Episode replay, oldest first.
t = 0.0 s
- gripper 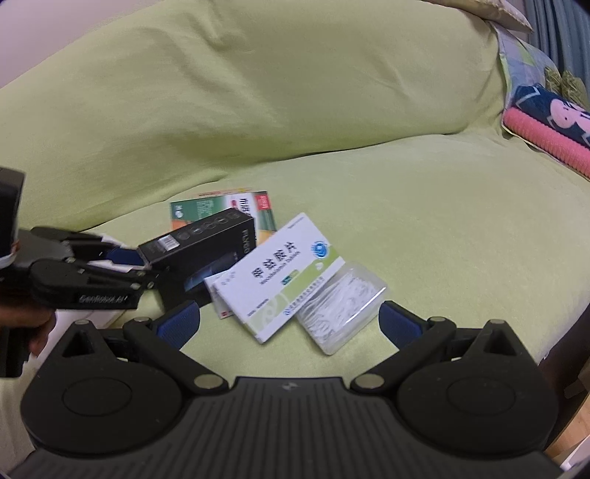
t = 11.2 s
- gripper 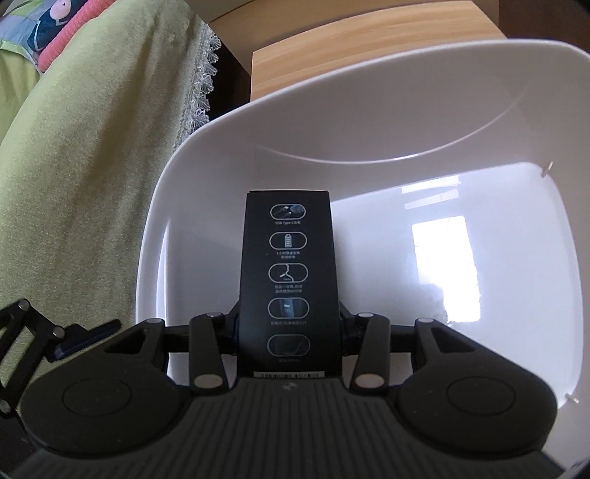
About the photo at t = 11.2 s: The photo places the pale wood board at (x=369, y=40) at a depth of 0.259 m.
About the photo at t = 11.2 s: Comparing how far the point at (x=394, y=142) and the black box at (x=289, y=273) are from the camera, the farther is the point at (x=394, y=142).
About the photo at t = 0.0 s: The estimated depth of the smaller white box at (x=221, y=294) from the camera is 0.243 m.
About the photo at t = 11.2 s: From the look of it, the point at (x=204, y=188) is 0.174 m from the camera.
